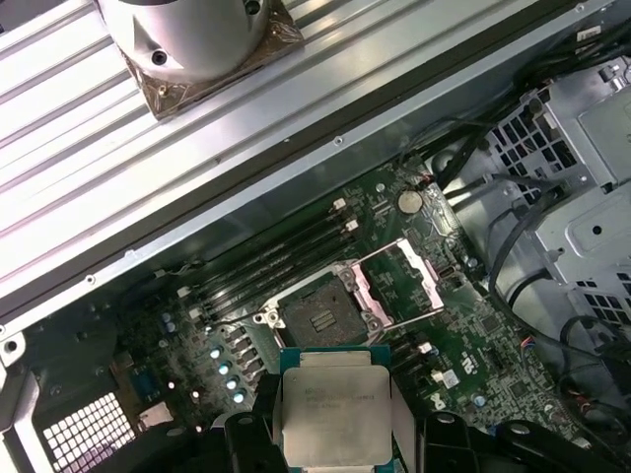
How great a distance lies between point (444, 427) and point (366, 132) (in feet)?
0.440

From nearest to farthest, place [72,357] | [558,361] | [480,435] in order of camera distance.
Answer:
1. [480,435]
2. [72,357]
3. [558,361]

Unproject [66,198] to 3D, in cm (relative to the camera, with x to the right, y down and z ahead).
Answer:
(-23.4, -4.0, 36.8)

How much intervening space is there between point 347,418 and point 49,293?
15.2 cm

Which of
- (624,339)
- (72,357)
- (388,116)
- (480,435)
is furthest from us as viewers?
(624,339)

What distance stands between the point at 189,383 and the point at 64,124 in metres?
0.274

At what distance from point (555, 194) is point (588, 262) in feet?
0.178

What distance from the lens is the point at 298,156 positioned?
0.191 m

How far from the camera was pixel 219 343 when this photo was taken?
331 millimetres

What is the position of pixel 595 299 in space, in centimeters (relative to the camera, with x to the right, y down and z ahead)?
(23.4, 4.8, 32.0)

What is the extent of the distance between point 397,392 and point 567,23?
0.648 ft

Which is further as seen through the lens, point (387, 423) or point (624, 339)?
point (624, 339)

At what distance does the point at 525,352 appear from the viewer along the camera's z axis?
32.4cm

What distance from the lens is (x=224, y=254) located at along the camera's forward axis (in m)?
0.335

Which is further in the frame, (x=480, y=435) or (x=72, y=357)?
(x=72, y=357)

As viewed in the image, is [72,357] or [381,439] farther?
[72,357]

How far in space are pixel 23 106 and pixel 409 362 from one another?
431mm

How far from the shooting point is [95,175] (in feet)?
1.213

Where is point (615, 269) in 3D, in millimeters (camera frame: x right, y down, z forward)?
(219, 21, 280)

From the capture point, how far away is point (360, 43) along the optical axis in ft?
1.219

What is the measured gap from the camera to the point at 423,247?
0.334 m

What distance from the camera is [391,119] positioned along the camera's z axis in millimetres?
192

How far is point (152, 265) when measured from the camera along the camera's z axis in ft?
0.880
